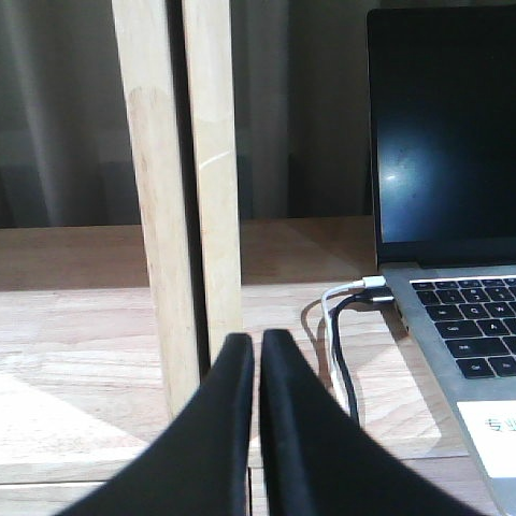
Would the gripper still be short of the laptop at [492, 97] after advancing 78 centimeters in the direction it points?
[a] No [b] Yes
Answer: a
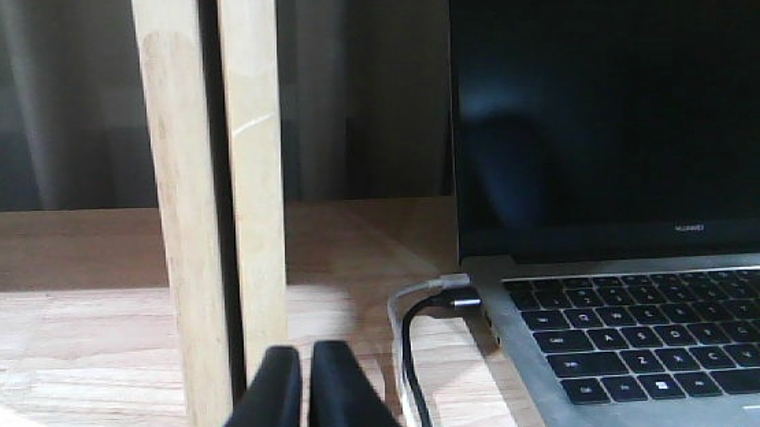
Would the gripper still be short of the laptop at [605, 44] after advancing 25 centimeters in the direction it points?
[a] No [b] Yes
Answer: b
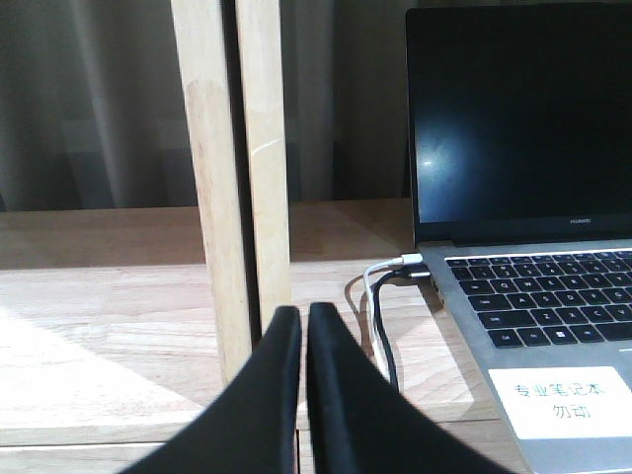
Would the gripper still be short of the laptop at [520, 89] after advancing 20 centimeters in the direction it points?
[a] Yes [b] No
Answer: a
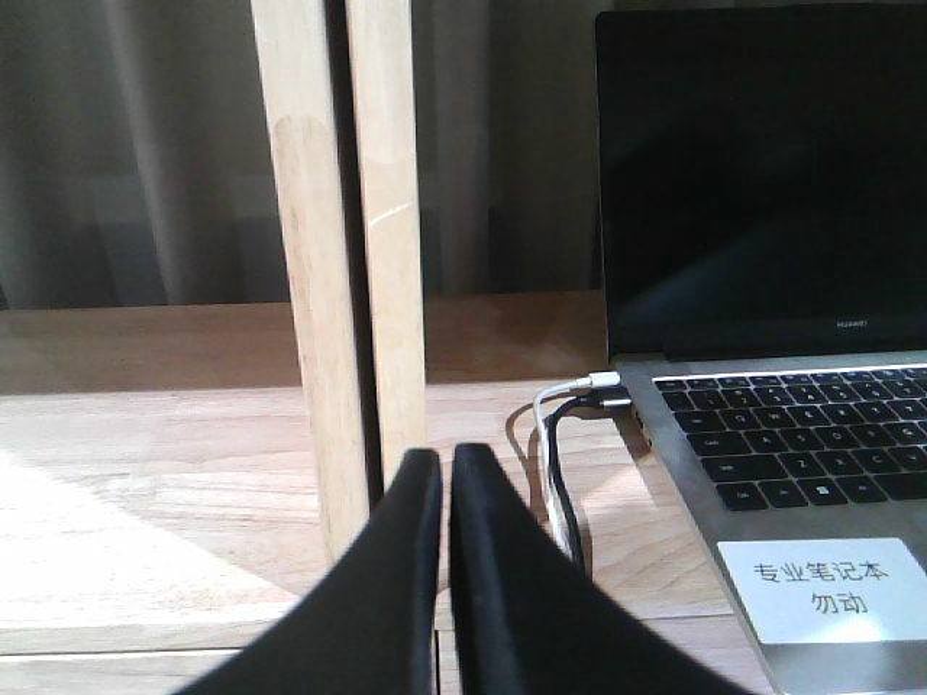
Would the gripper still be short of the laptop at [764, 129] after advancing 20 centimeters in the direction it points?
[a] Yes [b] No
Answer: a
